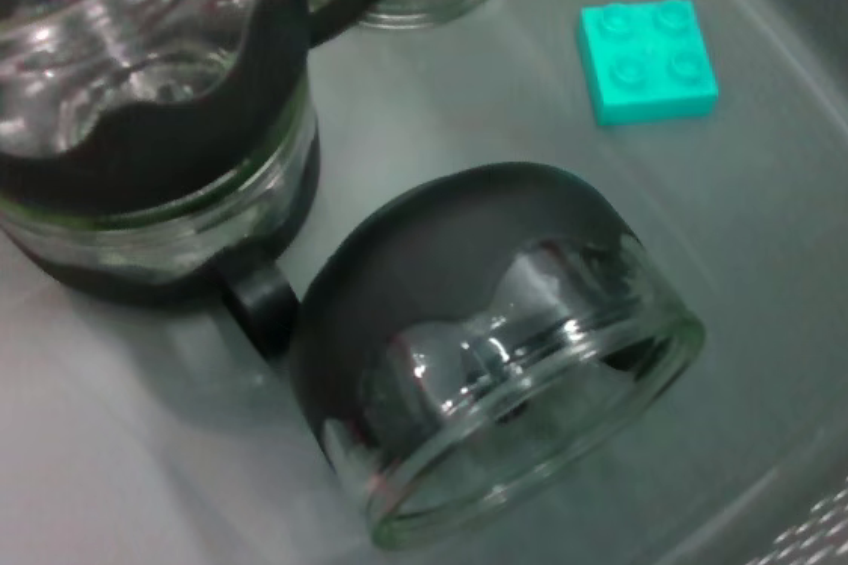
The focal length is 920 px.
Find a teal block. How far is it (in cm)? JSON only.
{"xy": [648, 59], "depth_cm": 24.2}
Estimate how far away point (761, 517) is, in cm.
20.9
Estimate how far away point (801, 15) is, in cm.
24.9
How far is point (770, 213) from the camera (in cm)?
23.7
